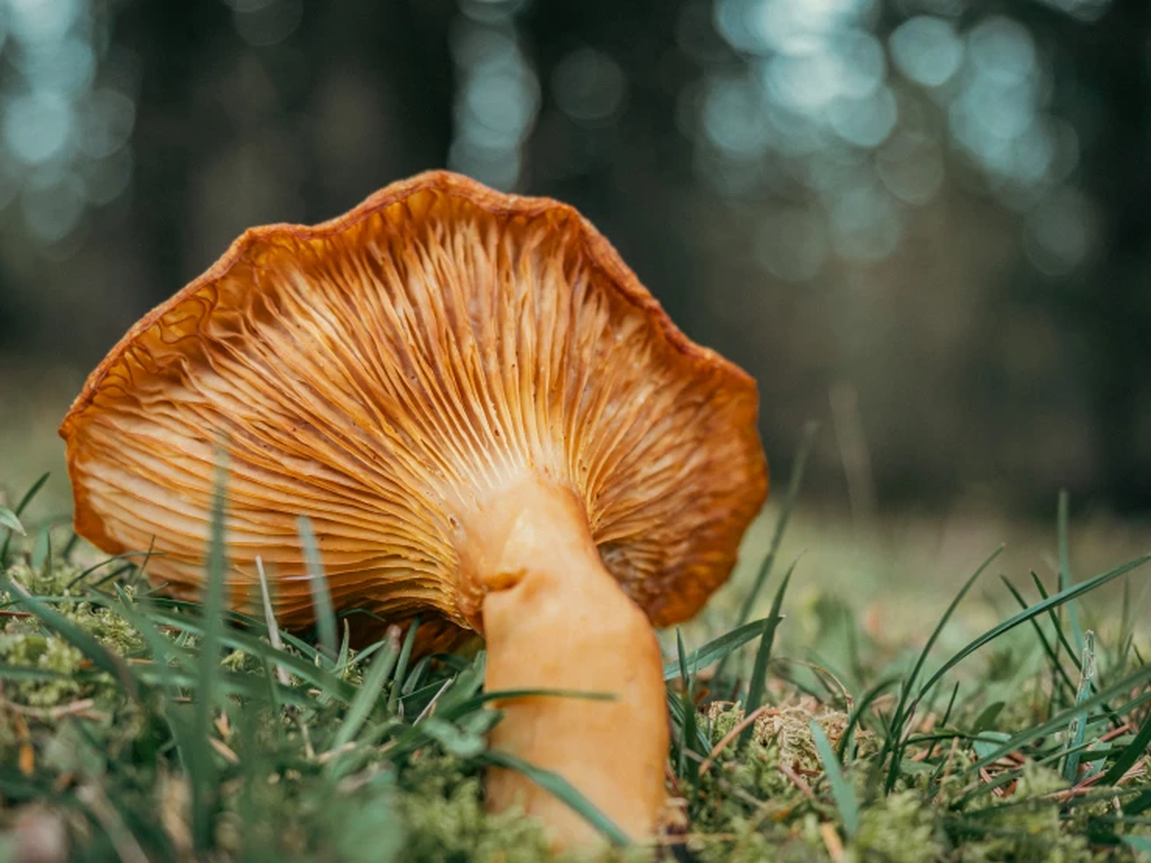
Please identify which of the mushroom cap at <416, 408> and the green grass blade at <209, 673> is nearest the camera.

the green grass blade

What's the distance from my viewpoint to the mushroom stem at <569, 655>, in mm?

135 mm

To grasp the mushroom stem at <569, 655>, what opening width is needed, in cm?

2.0 cm

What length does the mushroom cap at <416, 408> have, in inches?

3.7 in

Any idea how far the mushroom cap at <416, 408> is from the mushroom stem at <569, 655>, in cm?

4.4 cm

